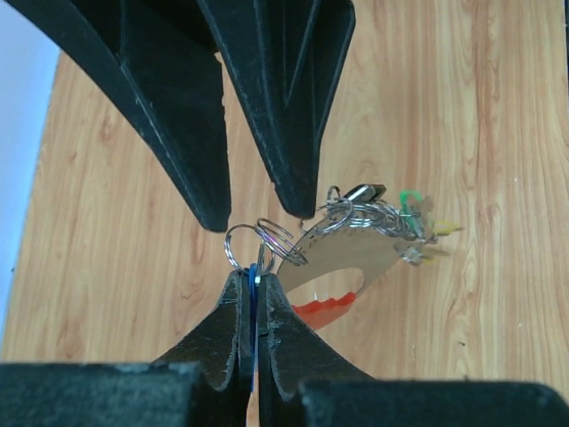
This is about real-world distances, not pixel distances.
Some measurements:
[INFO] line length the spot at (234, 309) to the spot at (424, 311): 31.2 cm.
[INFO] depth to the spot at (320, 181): 45.9 cm.
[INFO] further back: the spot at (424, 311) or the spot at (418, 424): The spot at (424, 311).
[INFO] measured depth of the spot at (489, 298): 36.6 cm.
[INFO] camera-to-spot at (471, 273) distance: 37.6 cm.
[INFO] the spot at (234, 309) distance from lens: 10.8 cm.
